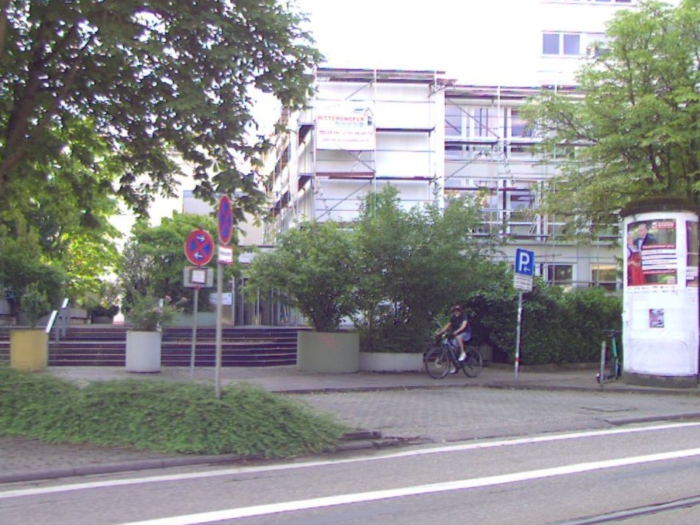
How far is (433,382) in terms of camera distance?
17.5 metres

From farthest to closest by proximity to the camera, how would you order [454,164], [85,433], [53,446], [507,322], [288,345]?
[454,164] > [507,322] > [288,345] > [85,433] > [53,446]

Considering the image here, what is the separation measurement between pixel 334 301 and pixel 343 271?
1.52 metres

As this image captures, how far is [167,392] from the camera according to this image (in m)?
10.2

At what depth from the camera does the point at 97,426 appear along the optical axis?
30.9 feet

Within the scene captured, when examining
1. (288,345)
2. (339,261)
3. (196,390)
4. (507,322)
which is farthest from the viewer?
(507,322)

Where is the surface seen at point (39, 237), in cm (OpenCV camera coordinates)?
(-1215, -101, 2861)

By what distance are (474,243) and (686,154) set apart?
7469mm

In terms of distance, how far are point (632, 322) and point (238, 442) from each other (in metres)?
20.5

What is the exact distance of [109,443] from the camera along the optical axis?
8.59 metres

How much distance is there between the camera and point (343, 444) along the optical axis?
31.8 ft

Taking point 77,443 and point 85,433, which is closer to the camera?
point 77,443

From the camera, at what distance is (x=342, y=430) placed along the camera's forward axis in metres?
9.83

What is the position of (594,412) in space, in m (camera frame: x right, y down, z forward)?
(4.13, 2.50, 13.89)

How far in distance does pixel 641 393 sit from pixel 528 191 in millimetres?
25742

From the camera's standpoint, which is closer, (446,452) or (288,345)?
(446,452)

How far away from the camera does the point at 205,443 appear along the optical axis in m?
8.89

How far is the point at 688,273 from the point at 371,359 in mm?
7689

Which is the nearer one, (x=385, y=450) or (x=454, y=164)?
(x=385, y=450)

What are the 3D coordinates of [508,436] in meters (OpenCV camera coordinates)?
(2.14, 2.32, 10.85)

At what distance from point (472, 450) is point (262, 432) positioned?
260 cm

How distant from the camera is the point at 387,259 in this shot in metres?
20.8

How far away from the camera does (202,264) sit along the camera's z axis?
27.0 m
